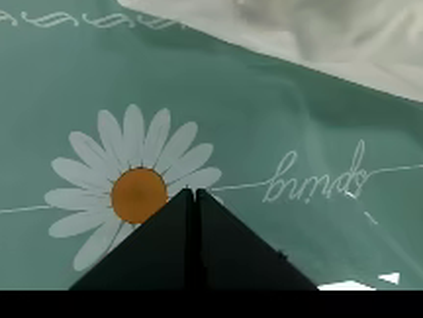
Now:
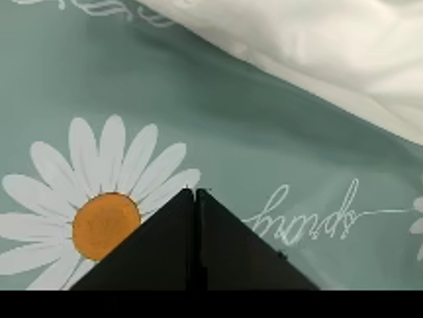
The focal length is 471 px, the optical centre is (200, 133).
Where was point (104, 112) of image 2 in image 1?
[124, 102]
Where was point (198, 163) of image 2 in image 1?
[210, 138]
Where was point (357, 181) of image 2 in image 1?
[363, 142]
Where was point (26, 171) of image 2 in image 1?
[68, 155]
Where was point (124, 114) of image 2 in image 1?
[141, 103]
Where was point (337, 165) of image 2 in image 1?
[341, 129]
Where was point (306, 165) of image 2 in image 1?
[310, 132]
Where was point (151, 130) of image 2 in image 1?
[165, 114]
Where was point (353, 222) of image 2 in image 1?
[365, 180]
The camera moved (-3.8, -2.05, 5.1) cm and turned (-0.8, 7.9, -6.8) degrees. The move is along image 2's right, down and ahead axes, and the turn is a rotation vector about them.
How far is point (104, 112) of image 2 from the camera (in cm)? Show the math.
Match in image 1: (124, 102)
Lens distortion: small
Corrected for the turn = (124, 102) rotated by (0.8, -7.9, 6.8) degrees = (60, 81)
Disparity in x = 60 - 104 = -44 px
Pixels from centre = 60 - 200 = -140 px
Depth = (focal length * move right - pixels from centre * move ahead) / disparity = (471 * (-3.8) - (-140) * 5.1) / (-44) = (-1789.8 - (-714)) / (-44) = -1075.8 / (-44) = 24.4 cm
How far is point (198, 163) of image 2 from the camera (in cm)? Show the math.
Match in image 1: (210, 138)
Lens distortion: small
Corrected for the turn = (210, 138) rotated by (0.8, -7.9, 6.8) degrees = (145, 129)
Disparity in x = 145 - 198 = -53 px
Pixels from centre = 145 - 200 = -55 px
Depth = (focal length * move right - pixels from centre * move ahead) / disparity = (471 * (-3.8) - (-55) * 5.1) / (-53) = (-1789.8 - (-280.5)) / (-53) = -1509.3 / (-53) = 28.5 cm
